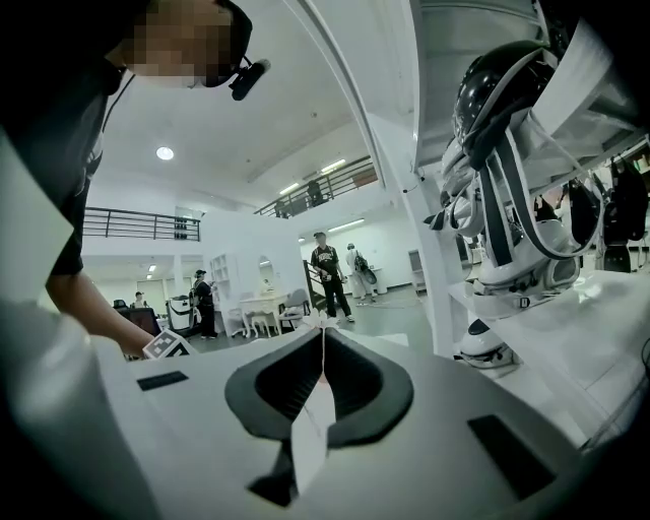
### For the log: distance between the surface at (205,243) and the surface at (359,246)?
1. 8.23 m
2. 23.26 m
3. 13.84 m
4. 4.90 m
4.

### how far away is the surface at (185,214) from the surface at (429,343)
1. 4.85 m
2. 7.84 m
2.

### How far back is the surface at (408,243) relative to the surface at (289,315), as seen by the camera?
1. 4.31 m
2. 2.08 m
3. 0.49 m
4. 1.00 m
2.

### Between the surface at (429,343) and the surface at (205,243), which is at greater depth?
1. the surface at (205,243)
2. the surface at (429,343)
1.

